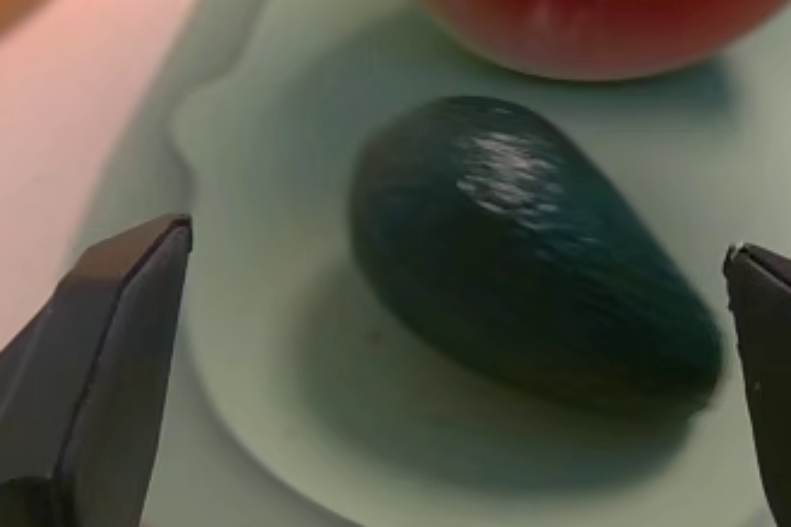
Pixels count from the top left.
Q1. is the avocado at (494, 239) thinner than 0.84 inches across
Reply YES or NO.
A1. NO.

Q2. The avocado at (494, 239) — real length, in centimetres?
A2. Around 7.9 centimetres, longest side.

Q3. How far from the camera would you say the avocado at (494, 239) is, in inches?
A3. It's 6.7 inches away.

